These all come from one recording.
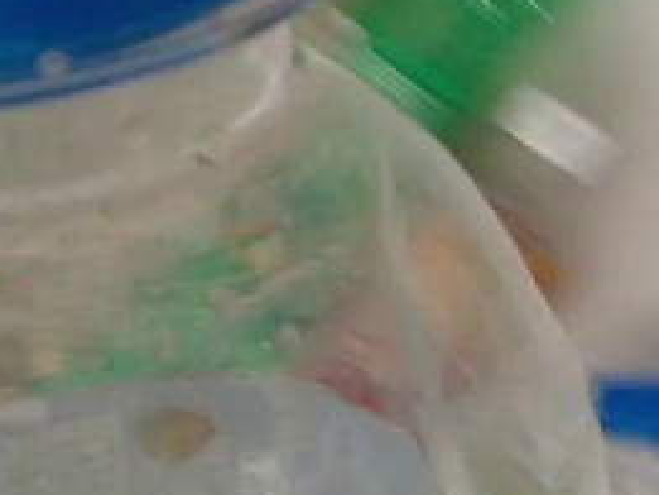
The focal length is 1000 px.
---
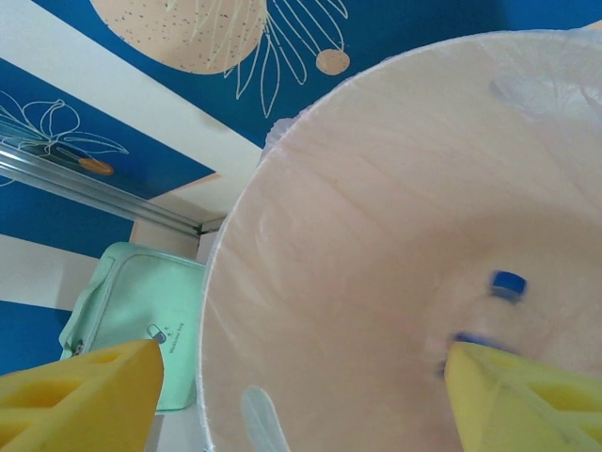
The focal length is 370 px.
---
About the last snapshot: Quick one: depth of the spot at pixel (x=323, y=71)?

The camera's distance to the spot at pixel (x=323, y=71) comes out to 391mm.

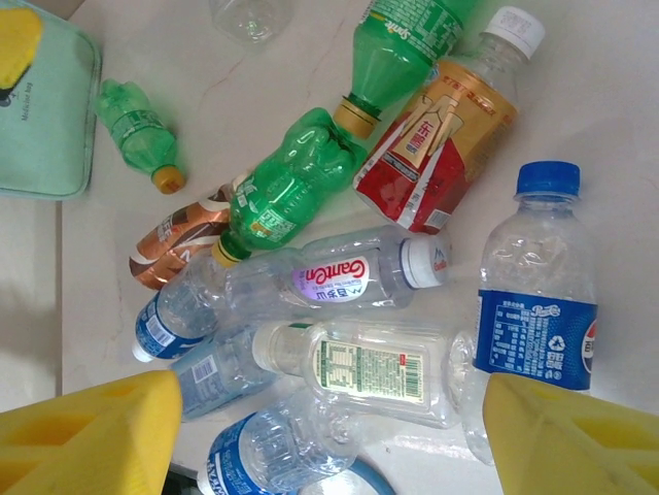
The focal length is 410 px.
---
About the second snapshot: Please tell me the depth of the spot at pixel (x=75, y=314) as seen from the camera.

The camera sees the spot at pixel (x=75, y=314) at a depth of 550mm.

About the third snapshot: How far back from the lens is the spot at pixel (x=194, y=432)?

From where the picture was taken, the spot at pixel (x=194, y=432) is about 428mm away.

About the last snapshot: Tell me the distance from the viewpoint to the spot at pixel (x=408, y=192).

The camera sees the spot at pixel (x=408, y=192) at a depth of 234mm.

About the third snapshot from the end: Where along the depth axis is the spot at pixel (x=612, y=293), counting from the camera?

In camera coordinates, the spot at pixel (x=612, y=293) has a depth of 356mm.

